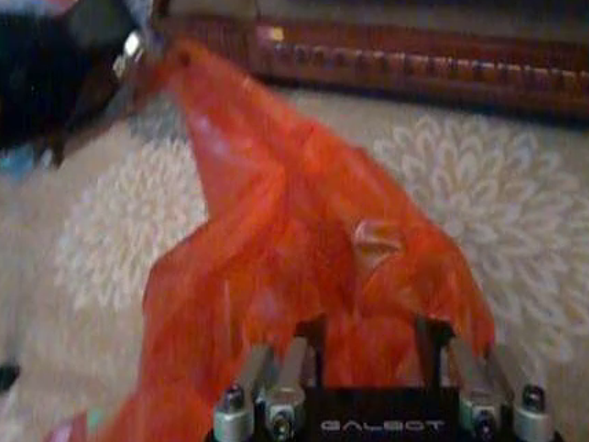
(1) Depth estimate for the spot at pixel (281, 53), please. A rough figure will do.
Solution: Approximately 849 millimeters.
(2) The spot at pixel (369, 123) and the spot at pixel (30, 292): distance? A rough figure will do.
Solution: Approximately 627 millimeters.
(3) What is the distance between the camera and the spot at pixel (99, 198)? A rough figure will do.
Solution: Approximately 914 millimeters.
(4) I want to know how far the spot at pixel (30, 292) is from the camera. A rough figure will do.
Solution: Approximately 800 millimeters.
